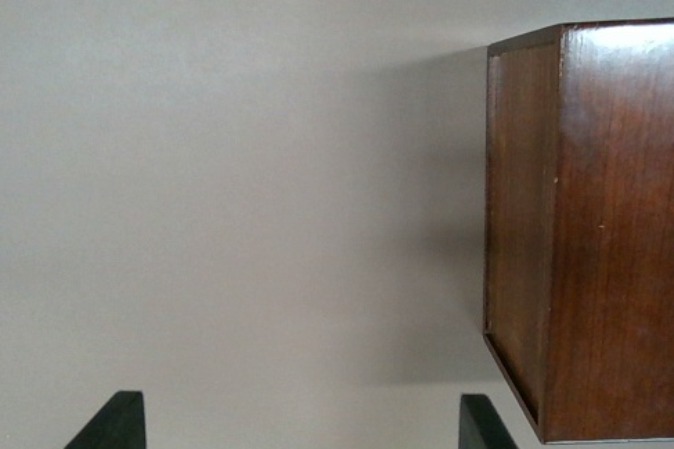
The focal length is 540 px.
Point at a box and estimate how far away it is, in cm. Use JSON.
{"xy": [630, 219], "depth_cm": 41.7}
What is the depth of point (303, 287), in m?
0.664
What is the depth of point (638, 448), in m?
0.700
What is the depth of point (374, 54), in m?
0.598
